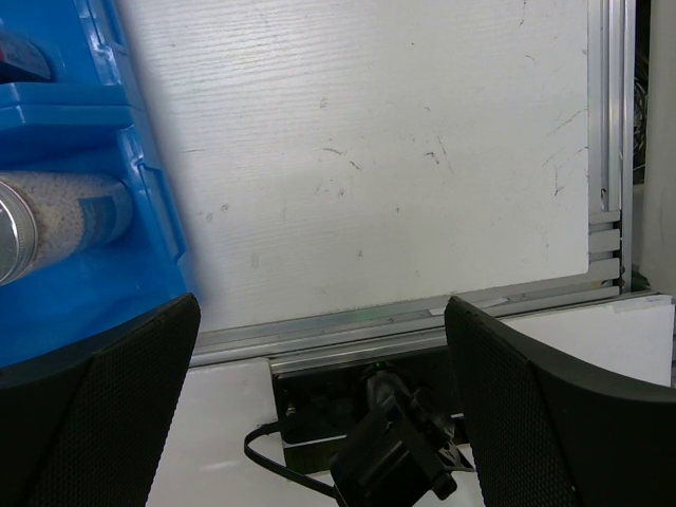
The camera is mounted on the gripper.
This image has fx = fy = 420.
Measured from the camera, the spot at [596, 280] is 15.8 inches away.
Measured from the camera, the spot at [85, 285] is 13.6 inches away.
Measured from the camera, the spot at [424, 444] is 9.8 inches away.
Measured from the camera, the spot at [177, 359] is 5.2 inches away.
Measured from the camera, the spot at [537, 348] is 3.8 inches away.
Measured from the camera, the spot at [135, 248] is 13.6 inches away.
